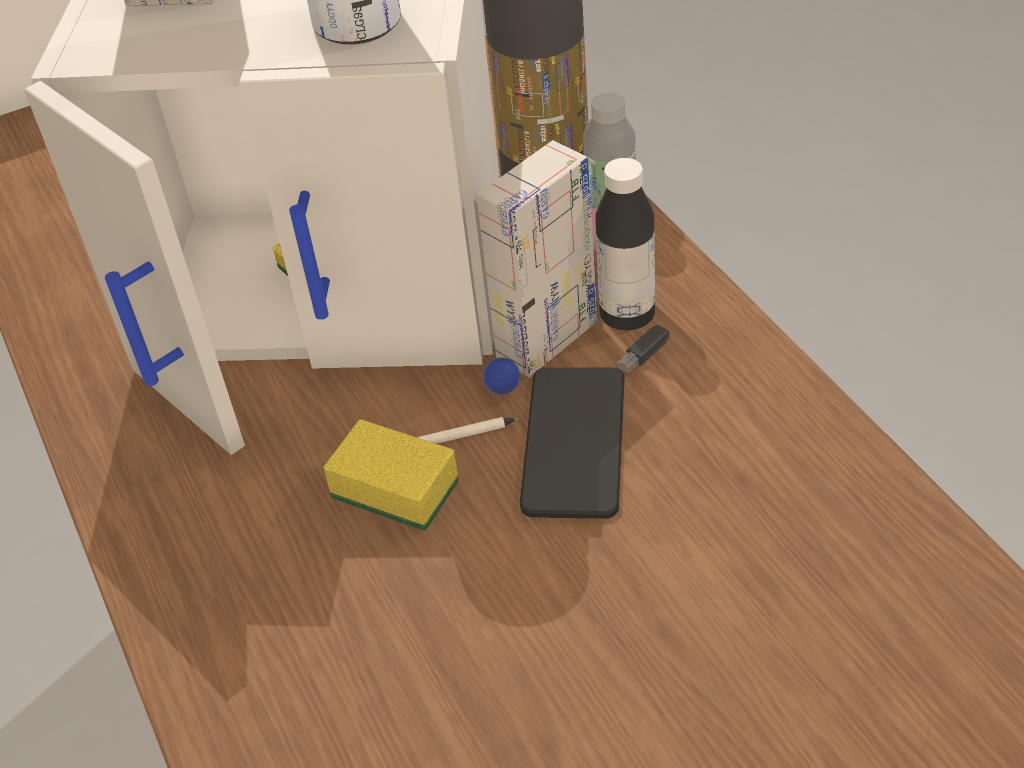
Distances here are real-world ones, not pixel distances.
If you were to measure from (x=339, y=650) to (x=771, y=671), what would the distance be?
0.995 feet

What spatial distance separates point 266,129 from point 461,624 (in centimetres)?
38.6

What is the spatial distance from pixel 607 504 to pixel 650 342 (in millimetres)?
175

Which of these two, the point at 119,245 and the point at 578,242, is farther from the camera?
the point at 578,242

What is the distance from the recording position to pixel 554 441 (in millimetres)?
1106

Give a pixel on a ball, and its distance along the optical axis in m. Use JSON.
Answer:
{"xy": [501, 376], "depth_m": 1.136}

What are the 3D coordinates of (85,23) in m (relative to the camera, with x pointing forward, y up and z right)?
(1.062, 0.275, -0.325)

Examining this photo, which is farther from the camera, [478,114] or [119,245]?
[478,114]

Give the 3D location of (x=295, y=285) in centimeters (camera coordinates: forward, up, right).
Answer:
(112.6, 8.0, -17.5)

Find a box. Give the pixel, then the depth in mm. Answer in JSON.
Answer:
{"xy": [539, 255], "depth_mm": 1096}

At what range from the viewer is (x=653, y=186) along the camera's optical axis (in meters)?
2.757

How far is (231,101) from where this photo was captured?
1.243 metres

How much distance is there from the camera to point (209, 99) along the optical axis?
124.3 cm

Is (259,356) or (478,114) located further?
(259,356)

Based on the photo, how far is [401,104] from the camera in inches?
39.22

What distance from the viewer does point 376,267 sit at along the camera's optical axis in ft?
3.636

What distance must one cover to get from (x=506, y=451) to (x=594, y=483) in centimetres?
8.3

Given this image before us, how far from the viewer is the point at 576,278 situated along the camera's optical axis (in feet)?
3.781

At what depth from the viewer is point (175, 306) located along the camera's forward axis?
1.024m
